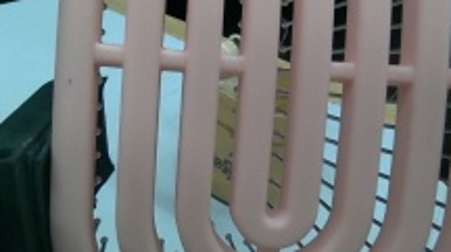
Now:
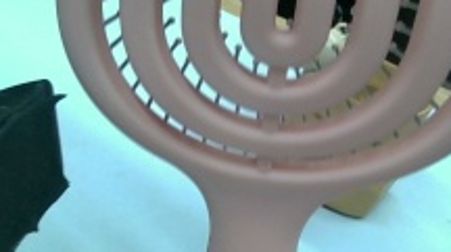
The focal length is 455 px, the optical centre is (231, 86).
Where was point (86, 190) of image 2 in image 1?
out of view
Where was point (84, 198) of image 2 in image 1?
out of view
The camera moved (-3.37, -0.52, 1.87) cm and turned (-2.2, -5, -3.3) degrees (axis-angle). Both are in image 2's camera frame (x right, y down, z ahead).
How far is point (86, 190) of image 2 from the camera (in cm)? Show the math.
Match in image 1: out of view, so can't triangulate
Depth ≈ 25.8 cm
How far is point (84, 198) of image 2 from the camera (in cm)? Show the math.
Match in image 1: out of view, so can't triangulate
Depth ≈ 25.3 cm
